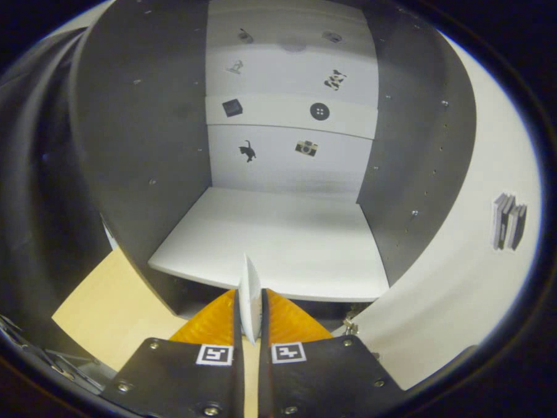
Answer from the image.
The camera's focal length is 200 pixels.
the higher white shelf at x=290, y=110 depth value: 34 centimetres
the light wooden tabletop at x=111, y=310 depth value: 36 centimetres
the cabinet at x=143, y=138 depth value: 19 centimetres
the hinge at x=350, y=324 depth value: 26 centimetres
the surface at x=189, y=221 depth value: 32 centimetres
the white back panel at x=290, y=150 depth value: 39 centimetres
